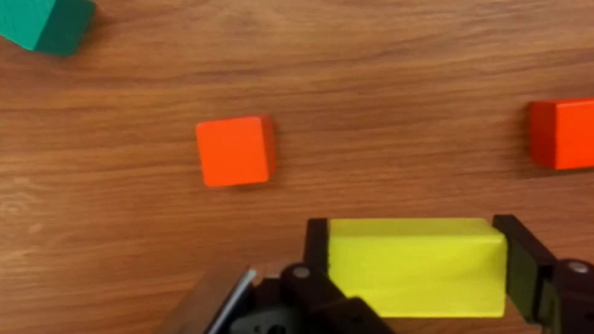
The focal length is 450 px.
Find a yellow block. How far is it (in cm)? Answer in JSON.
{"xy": [419, 264], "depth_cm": 14.8}
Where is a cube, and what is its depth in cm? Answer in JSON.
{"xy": [30, 10], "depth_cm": 19.8}
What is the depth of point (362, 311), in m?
0.097
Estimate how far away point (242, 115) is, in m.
0.234
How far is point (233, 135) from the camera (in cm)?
20.4
